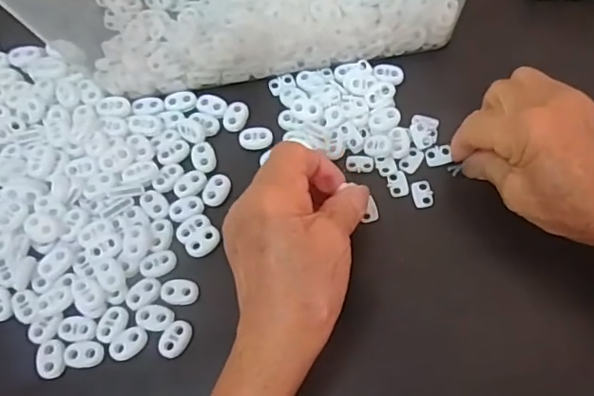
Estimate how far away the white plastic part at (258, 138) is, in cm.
36.7
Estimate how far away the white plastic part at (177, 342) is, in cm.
31.8
